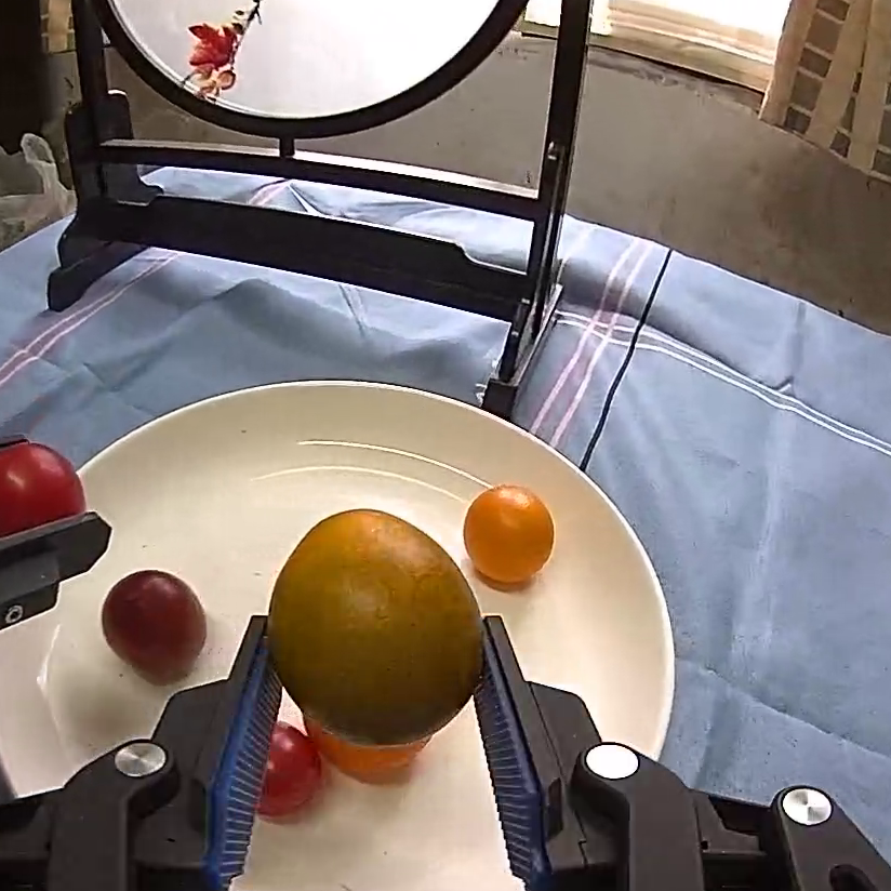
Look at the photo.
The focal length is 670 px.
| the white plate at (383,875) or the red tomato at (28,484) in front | the red tomato |
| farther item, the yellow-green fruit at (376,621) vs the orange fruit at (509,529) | the orange fruit |
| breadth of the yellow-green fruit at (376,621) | 4 cm |
